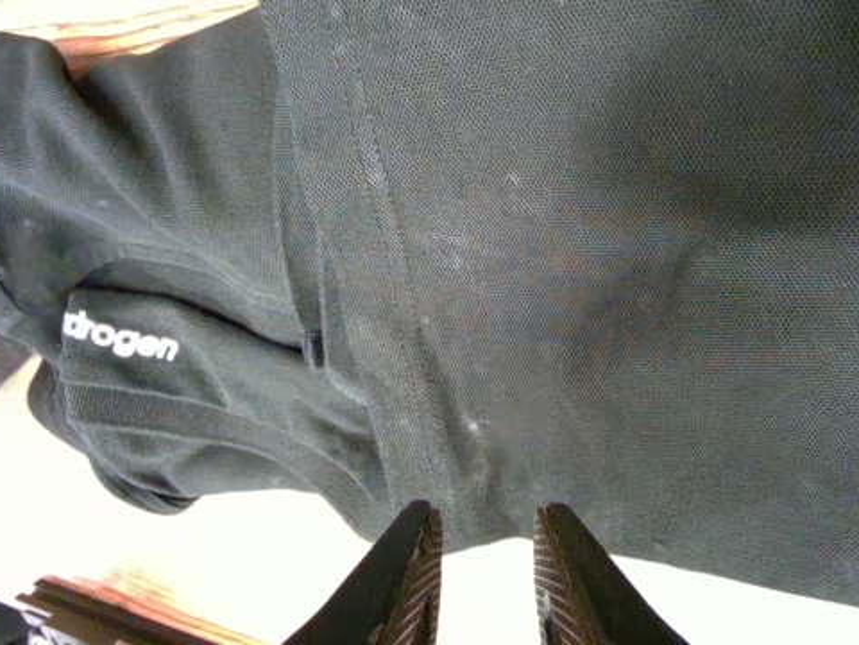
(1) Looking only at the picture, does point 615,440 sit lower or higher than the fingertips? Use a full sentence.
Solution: In the picture, point 615,440 appears higher than the fingertips.
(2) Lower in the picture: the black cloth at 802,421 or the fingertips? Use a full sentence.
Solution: The fingertips are lower in the picture.
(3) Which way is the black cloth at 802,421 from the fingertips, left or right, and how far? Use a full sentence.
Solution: Lining my fingers up with the black cloth at 802,421 takes a sideways move of 8.0 cm to the right.
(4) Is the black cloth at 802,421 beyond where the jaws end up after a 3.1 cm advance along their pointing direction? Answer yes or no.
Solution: yes
